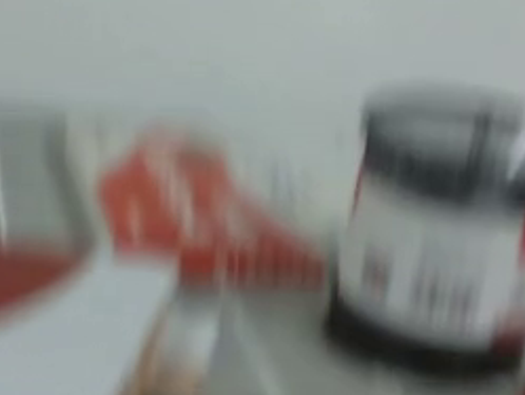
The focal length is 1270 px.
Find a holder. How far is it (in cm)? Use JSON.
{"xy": [445, 248], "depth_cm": 48.8}
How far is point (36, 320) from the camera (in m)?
0.49
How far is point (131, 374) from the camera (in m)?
0.46
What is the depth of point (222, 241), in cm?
59.0
